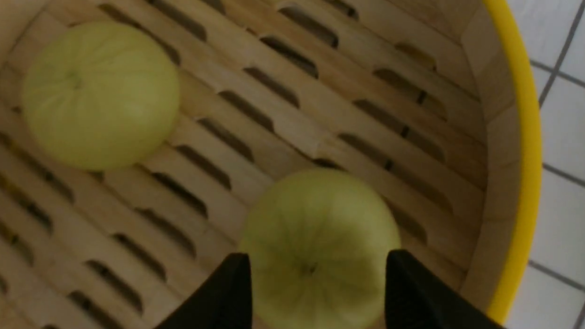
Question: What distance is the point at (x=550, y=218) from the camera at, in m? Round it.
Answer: The depth is 0.20m.

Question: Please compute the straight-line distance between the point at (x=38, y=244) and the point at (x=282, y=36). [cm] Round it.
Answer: Around 14cm.

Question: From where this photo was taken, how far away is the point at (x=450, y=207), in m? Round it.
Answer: The camera is 0.18m from the point at (x=450, y=207).

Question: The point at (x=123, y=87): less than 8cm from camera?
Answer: no

